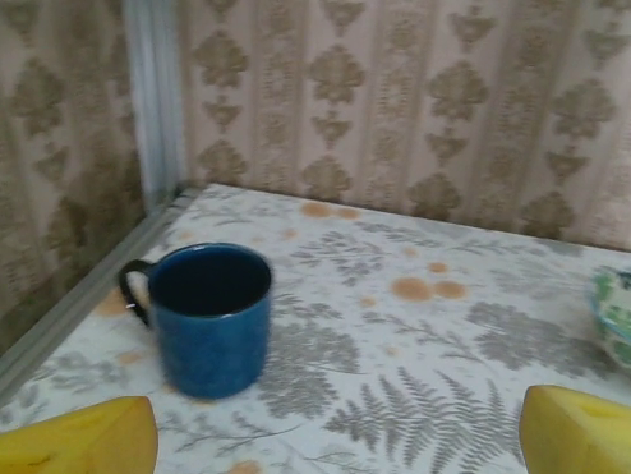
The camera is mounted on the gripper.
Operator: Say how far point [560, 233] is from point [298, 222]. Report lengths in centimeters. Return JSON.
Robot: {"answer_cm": 33.1}
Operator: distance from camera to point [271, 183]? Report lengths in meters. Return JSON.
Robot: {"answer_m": 0.674}
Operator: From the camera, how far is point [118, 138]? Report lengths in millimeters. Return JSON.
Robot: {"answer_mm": 586}
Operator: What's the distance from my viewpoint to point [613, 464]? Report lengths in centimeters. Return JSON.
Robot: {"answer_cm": 6.4}
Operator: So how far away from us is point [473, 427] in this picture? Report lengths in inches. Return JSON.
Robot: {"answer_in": 14.4}
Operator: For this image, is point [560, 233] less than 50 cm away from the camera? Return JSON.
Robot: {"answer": false}
